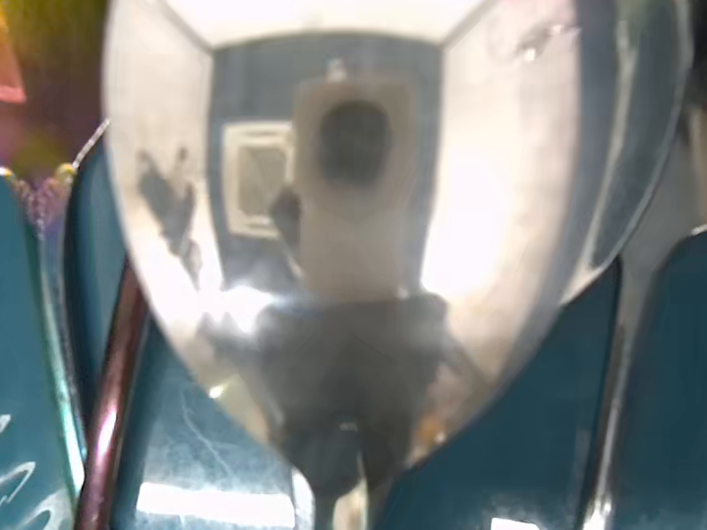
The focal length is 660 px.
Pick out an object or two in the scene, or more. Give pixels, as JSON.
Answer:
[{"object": "silver-bowled spoon", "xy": [342, 93]}]

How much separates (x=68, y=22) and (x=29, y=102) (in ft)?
0.041

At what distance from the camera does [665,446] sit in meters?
0.103

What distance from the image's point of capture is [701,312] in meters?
0.098

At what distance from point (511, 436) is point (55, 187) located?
8.0cm

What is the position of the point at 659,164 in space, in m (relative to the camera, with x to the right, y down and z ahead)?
(0.036, -0.011, 0.081)

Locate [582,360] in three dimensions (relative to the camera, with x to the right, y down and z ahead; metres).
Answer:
(0.035, 0.014, 0.101)

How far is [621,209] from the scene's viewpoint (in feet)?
0.259

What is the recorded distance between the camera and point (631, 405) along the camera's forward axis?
10.2cm

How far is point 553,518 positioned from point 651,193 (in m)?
0.053

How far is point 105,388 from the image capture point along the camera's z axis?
0.350 feet

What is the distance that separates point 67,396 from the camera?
111mm

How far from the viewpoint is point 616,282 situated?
0.324 ft

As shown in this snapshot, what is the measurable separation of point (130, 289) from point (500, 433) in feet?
0.206

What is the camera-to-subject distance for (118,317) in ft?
0.347
